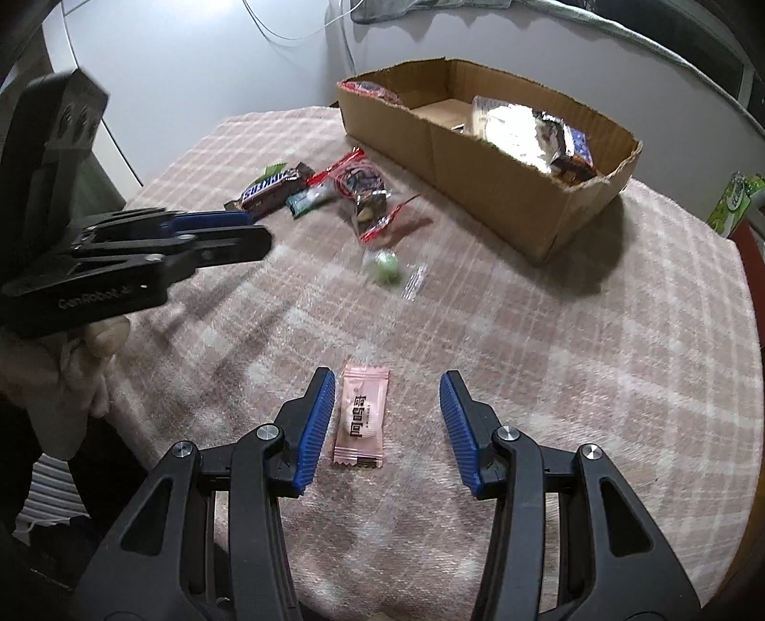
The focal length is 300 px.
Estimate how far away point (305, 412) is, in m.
0.090
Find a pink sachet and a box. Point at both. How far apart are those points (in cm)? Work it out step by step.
Pink sachet: pixel (365, 384), depth ≈ 14.0 cm
Box: pixel (532, 210), depth ≈ 14.3 cm
Gap in the image plane ≈ 12.9 cm
Depth gap = 14.3 - 14.0 = 0.3 cm
Straight-line distance = √(gap in the image plane² + depth gap²) = √(12.9² + 0.3²) = 12.9 cm
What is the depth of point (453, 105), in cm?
29.6
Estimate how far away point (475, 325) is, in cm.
15.3
